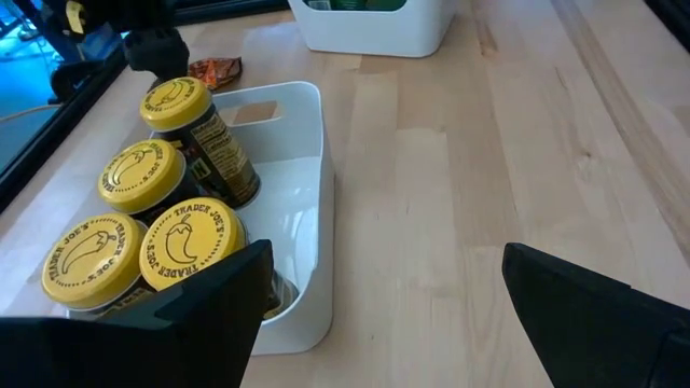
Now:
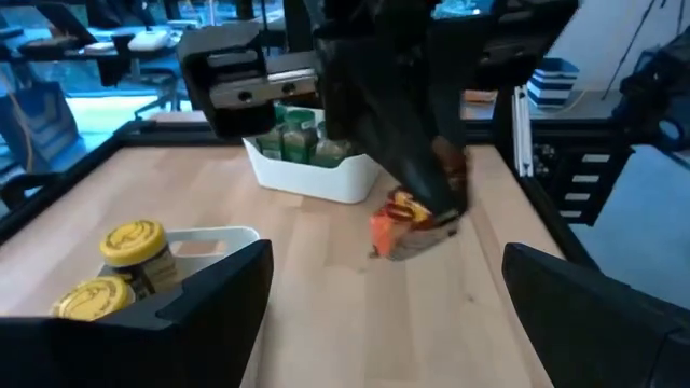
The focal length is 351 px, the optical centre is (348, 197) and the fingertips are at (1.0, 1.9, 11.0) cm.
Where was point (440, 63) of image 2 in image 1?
out of view
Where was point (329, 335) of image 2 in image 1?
[410, 202]
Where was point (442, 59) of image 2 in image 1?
out of view
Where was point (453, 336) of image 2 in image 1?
[566, 198]
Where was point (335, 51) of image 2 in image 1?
out of view
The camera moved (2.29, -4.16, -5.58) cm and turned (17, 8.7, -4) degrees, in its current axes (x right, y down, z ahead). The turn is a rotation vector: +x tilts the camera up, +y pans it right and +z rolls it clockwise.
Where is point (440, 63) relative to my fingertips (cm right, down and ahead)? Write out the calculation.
Match in image 1: out of view, so can't triangulate
Estimated depth ≈ 14.4 cm
Right of the camera = (x - centre x) × depth / focal length = (440 - 348) × 14.4 / 351 = 3.8 cm
Down from the camera = (y - centre y) × depth / focal length = (63 - 197) × 14.4 / 351 = -5.5 cm
Offset = (right, down, depth) - fingertips = (3.8, -5.5, 14.4) - (1.0, 1.9, 11.0) = (2.8, -7.4, 3.4) cm
Between the fingers? no
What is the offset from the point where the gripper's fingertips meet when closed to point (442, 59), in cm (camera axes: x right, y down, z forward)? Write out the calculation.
Match in image 1: out of view, so can't triangulate
Estimated depth ≈ 14.4 cm
Right of the camera = (x - centre x) × depth / focal length = (442 - 348) × 14.4 / 351 = 3.9 cm
Down from the camera = (y - centre y) × depth / focal length = (59 - 197) × 14.4 / 351 = -5.7 cm
Offset = (right, down, depth) - fingertips = (3.9, -5.7, 14.4) - (1.0, 1.9, 11.0) = (2.9, -7.6, 3.4) cm
Between the fingers? no
